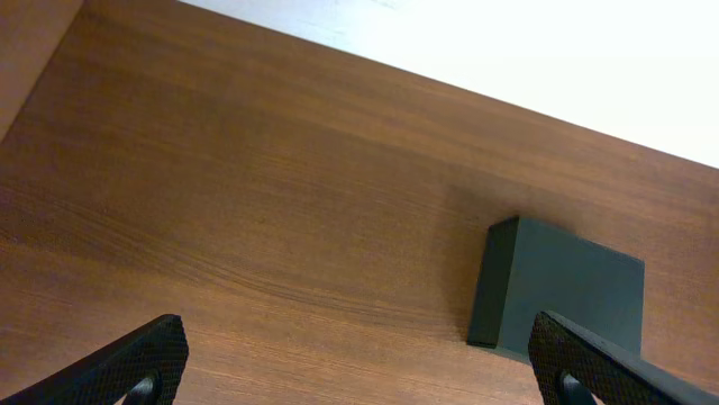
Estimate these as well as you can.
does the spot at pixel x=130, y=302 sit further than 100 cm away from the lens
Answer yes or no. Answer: No.
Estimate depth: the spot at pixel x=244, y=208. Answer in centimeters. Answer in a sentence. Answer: Along the camera's viewing axis, the spot at pixel x=244, y=208 is 51.6 cm out.
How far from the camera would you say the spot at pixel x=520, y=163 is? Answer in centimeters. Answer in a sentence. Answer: The distance from the camera to the spot at pixel x=520, y=163 is 62.6 cm.
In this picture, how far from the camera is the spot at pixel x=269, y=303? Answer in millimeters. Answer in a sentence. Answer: The spot at pixel x=269, y=303 has a depth from the camera of 487 mm.
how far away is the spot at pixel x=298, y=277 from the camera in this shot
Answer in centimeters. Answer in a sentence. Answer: From the lens, the spot at pixel x=298, y=277 is about 50.4 cm away.
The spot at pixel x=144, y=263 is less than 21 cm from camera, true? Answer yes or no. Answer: No.
